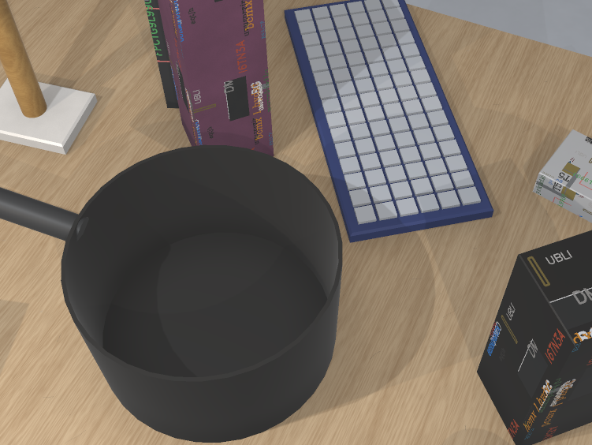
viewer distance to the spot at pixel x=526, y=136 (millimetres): 801
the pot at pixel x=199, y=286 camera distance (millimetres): 707
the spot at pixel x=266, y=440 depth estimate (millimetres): 631
